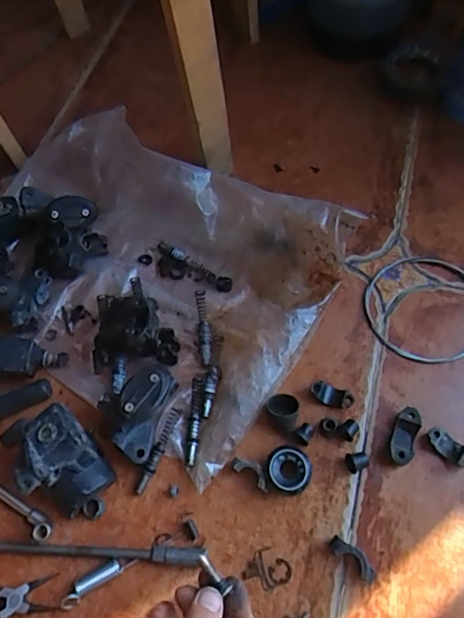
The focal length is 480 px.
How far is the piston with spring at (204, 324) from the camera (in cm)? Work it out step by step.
Edge pixels: (201, 290), (206, 367)
Actual size ≈ 8.5 cm
Size in the image = √((206 − 201)² + (367 − 290)²) = 77 px
Distance from the camera = focal length × actual size ÷ size in the image = 480 × 8.5 ÷ 77 = 53.0 cm
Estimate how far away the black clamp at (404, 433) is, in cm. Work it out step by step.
Edge pixels: (411, 407), (396, 466)
Actual size ≈ 5.8 cm
Size in the image = √((411 − 396)² + (466 − 407)²) = 61 px
Distance from the camera = focal length × actual size ÷ size in the image = 480 × 5.8 ÷ 61 = 45.6 cm
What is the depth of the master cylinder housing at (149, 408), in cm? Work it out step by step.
Edge pixels: (160, 365), (123, 454)
Actual size ≈ 9.3 cm
Size in the image = √((160 − 123)² + (454 − 365)²) = 96 px
Distance from the camera = focal length × actual size ÷ size in the image = 480 × 9.3 ÷ 96 = 46.5 cm
